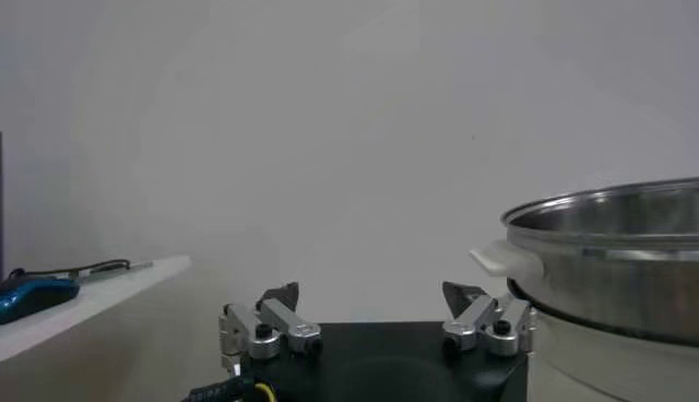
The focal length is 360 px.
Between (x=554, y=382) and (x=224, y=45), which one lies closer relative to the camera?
(x=554, y=382)

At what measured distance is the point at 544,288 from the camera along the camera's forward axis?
31.0 centimetres

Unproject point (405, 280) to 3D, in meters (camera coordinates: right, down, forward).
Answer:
(0.099, 0.142, 0.672)

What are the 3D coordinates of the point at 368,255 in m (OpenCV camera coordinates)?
(0.029, 0.094, 0.672)

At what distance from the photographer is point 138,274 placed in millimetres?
516

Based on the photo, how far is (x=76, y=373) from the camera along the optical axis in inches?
28.54

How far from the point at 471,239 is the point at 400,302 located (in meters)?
0.18

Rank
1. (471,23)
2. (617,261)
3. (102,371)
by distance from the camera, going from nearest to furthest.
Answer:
(617,261)
(471,23)
(102,371)

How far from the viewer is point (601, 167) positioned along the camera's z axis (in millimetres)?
636

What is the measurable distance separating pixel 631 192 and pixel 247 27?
0.65 meters

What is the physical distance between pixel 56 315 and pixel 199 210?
1.135 ft

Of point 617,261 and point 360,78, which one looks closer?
point 617,261

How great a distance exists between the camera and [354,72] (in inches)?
25.40

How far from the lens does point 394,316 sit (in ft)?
2.23

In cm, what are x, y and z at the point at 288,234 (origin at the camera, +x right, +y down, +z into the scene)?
(-12.0, 5.6, 67.6)

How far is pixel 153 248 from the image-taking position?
691mm

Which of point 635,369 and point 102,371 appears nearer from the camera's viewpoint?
point 635,369

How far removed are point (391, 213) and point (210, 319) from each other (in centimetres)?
40.9

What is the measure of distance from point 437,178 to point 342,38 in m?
0.30

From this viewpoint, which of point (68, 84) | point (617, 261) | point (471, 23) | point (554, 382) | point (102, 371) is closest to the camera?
point (617, 261)

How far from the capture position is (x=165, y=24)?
0.65 metres

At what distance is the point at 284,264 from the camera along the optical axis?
0.68m

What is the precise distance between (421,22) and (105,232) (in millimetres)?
713
